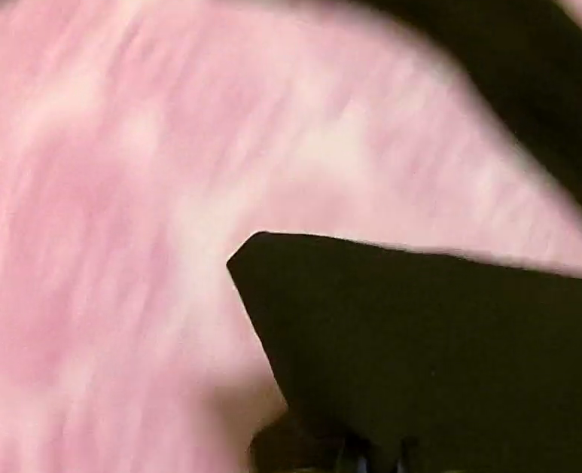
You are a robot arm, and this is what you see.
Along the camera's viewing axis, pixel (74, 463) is 9.7 in out.
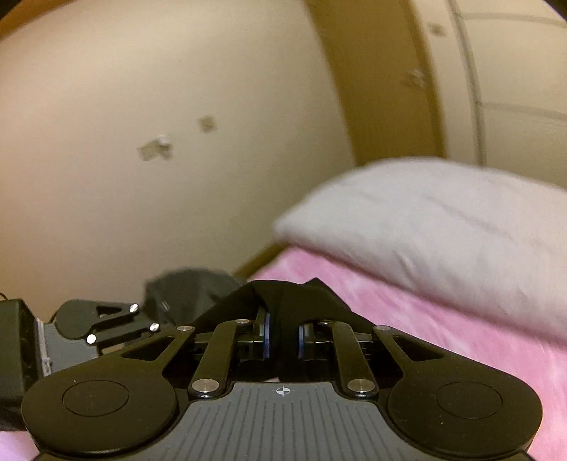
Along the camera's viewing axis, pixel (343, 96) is 73.5 in out.
